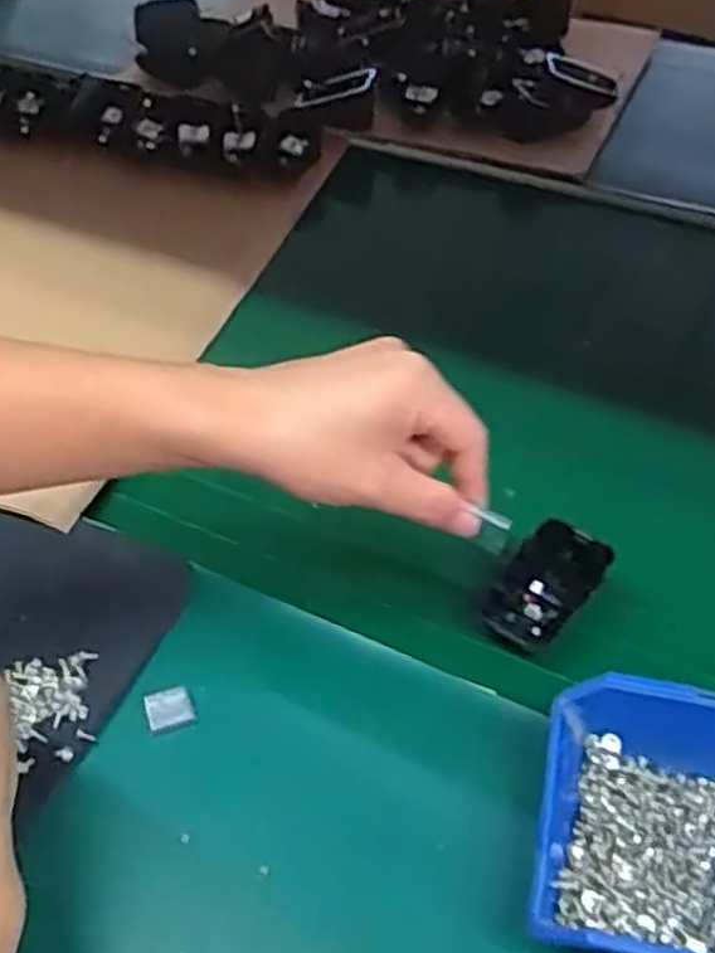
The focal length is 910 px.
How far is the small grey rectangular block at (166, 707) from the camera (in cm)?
44.8
